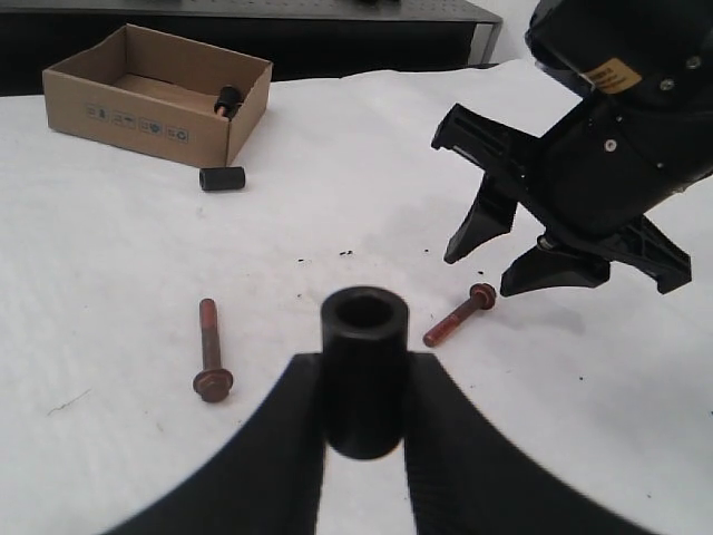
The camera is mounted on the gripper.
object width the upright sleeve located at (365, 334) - 0.02 metres
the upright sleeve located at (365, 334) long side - 0.04 metres
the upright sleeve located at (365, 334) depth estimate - 0.10 metres
